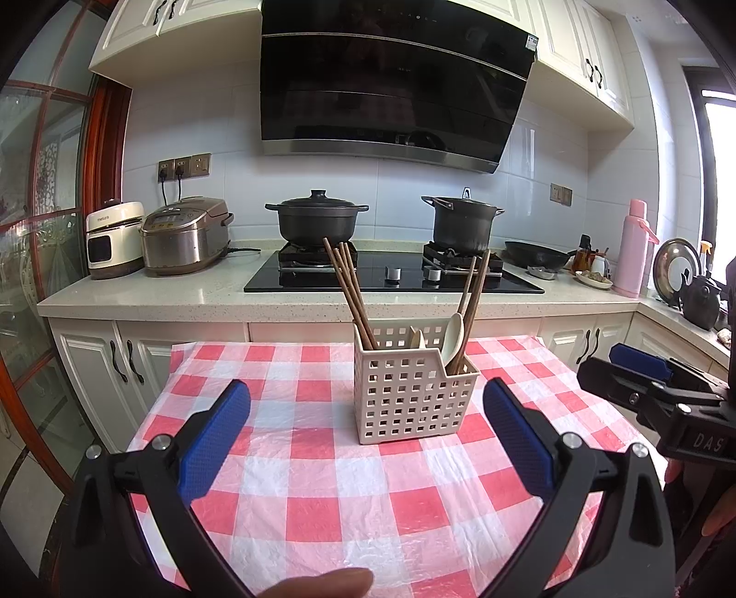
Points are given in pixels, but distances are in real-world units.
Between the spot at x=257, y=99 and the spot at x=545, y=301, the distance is 120.9 cm.
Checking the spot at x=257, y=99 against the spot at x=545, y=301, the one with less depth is the spot at x=545, y=301.
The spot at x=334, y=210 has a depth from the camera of 70.2 cm.
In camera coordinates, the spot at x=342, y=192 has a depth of 103.5 cm.
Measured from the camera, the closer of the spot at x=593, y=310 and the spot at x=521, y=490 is the spot at x=521, y=490.
